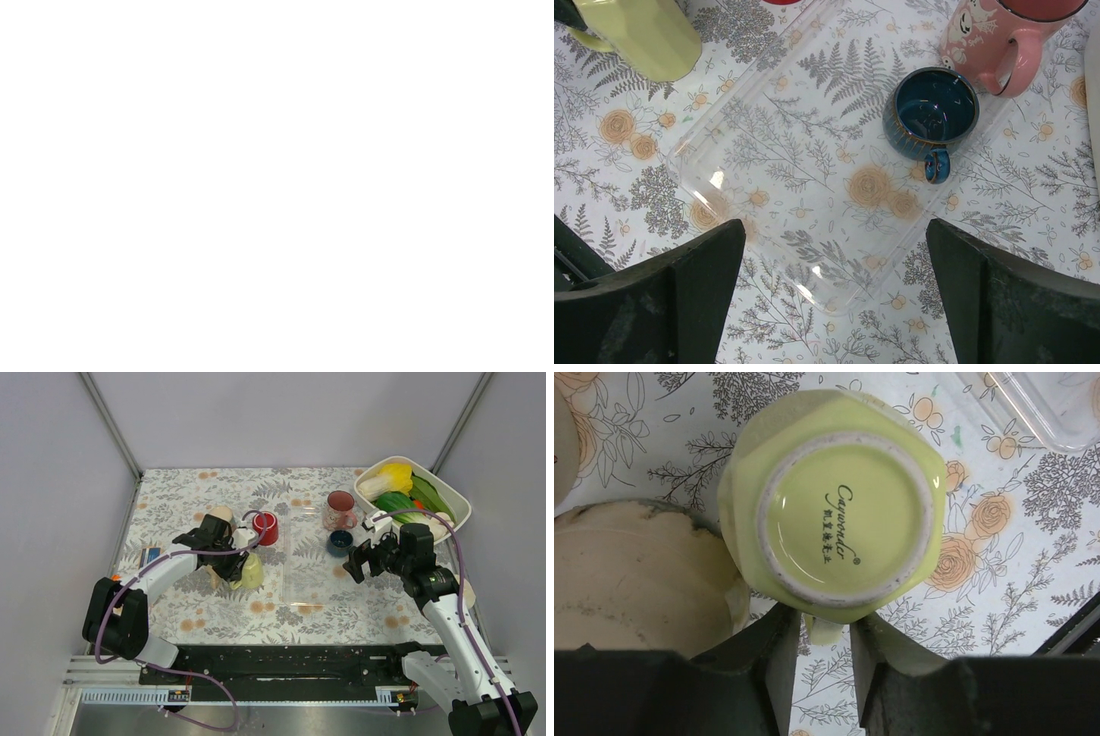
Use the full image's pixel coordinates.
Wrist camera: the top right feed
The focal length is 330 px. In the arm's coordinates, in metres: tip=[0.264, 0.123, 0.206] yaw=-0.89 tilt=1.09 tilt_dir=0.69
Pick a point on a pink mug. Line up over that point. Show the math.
Pink mug: pixel (998, 38)
Where the gripper would land: (841, 243)
Error right in the picture ≈ 0.134 m
Error up in the picture ≈ 0.164 m
Picture right, in the arm's axes = (cos(yaw), sin(yaw)) = (cos(-0.89), sin(-0.89)) = (0.629, -0.777)
Picture up, in the arm's axes = (-sin(yaw), cos(yaw)) = (0.777, 0.629)
Move = error right × picture right + error up × picture up = 0.134 × (0.629, -0.777) + 0.164 × (0.777, 0.629) = (0.212, -0.001) m
New position = tip + move = (0.264, 0.123) + (0.212, -0.001) = (0.476, 0.122) m
Distance to move = √(0.212² + (-0.001)²) = 0.212 m
Lined up already (within 0.02 m)? 0.212 ≥ 0.02, so no
